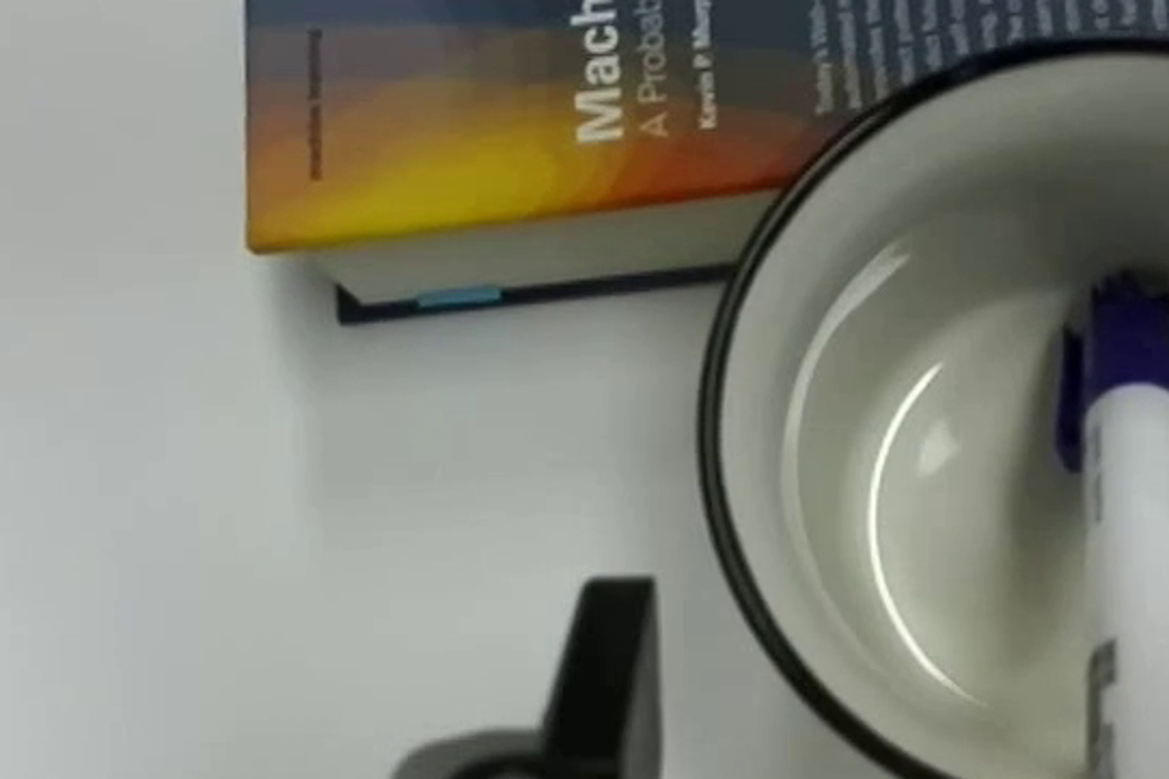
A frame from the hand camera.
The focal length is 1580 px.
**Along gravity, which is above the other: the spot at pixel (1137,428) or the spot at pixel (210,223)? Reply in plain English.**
Of the spot at pixel (1137,428) and the spot at pixel (210,223), the spot at pixel (1137,428) is higher.

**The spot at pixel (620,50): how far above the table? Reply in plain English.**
The spot at pixel (620,50) is 44 mm above the table.

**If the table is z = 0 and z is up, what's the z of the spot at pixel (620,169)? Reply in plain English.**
Measured up from the table, the spot at pixel (620,169) is at 44 mm.

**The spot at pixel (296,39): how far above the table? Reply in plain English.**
The spot at pixel (296,39) is 44 mm above the table.

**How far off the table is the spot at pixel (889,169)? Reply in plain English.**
Measured up from the table, the spot at pixel (889,169) is at 82 mm.

